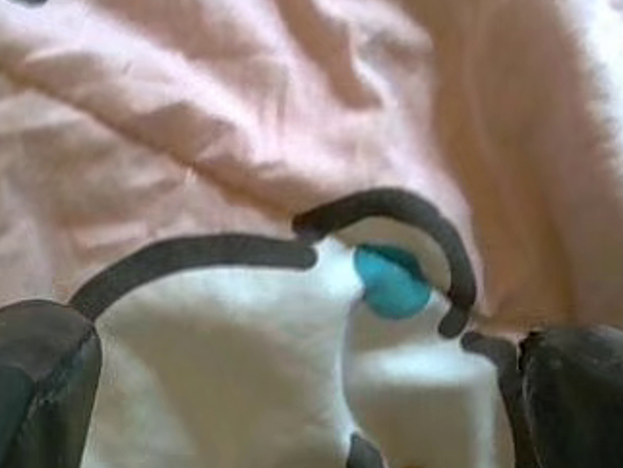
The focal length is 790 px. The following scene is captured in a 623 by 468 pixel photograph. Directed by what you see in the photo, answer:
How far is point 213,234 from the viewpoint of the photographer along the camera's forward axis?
0.220m

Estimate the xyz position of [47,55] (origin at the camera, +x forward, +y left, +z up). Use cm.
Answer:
(23.0, 8.0, 5.3)

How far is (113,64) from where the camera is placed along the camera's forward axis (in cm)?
22.8

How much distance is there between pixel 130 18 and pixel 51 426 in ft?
0.584

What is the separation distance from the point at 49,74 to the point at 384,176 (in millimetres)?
104

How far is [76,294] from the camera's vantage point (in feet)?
0.732

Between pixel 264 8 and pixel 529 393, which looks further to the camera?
pixel 264 8

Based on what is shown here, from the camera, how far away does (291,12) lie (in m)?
0.229

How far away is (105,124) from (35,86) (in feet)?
0.082

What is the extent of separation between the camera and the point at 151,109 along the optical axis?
226 mm

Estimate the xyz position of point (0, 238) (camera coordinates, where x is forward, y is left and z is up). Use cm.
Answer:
(22.5, 9.3, -0.1)

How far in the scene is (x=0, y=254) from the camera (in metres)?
0.225

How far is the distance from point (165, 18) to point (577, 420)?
17.9cm

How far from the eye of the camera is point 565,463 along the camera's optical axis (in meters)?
0.087

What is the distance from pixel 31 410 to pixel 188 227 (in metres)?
0.155

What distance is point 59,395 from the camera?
0.074 metres

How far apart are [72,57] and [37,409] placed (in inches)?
7.16

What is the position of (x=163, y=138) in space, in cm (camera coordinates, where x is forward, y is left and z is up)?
(22.6, 4.4, 2.8)

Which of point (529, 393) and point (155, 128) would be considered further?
point (155, 128)

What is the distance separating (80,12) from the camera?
0.230 m

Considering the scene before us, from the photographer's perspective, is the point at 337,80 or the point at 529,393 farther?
the point at 337,80
